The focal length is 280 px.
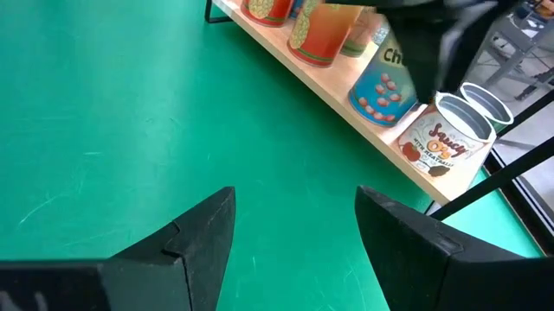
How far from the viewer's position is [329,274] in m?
0.23

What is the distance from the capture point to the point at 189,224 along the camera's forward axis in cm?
7.4

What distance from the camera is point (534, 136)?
2.53 m

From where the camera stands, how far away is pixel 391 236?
8.0 centimetres

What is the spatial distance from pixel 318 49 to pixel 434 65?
0.16 m

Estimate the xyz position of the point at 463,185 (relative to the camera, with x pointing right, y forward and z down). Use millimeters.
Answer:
(194, 289, 32)

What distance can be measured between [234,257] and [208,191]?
0.06 m

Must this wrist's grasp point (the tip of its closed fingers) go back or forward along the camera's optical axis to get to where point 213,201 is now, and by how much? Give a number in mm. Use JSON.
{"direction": "back", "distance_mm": 18}

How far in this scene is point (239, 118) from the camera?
1.023 ft

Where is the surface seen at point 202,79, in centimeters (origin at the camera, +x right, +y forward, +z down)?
(-8.5, 33.5, -8.9)

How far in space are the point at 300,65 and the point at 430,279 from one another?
0.30m

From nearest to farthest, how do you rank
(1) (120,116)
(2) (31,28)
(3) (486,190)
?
(3) (486,190) < (1) (120,116) < (2) (31,28)

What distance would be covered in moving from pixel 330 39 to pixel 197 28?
0.20 m

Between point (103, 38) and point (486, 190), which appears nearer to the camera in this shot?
point (486, 190)

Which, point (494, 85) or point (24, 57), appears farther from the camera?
point (494, 85)

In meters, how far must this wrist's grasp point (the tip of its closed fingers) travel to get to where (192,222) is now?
0.05

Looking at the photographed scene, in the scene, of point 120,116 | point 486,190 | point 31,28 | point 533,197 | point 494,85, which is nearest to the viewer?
point 486,190

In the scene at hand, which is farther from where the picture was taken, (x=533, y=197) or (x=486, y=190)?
(x=533, y=197)

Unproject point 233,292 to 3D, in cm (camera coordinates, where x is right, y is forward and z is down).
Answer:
(-3.0, 20.3, 9.9)

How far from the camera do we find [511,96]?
9.527ft

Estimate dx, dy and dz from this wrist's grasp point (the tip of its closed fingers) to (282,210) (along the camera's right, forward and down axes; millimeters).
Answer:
(-4, 148, 32)

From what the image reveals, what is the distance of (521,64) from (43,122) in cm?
437.9

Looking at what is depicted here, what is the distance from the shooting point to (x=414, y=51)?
0.19 m

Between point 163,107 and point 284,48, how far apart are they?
16.0 cm

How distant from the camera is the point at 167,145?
0.858 feet

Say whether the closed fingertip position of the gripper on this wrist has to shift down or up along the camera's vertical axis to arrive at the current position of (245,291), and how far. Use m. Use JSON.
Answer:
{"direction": "down", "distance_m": 0.081}

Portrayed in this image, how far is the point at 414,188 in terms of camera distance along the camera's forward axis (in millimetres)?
331
